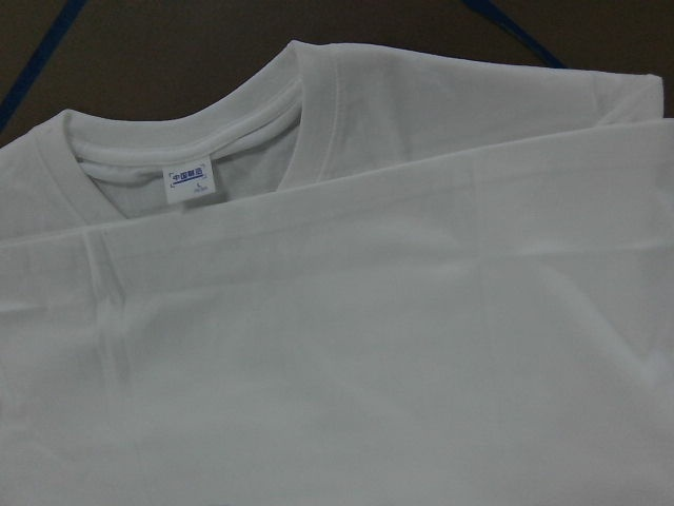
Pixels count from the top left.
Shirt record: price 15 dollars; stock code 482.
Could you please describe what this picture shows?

A folded white garment with a round neckline and a small label inside it lies on a dark brownish surface marked with blue lines.

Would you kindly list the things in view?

A white T-shirt, its neck label, and a brown surface with blue lines are in view.

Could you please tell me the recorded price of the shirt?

The recorded price of the shirt is 15 dollars.

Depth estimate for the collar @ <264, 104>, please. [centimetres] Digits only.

29.0

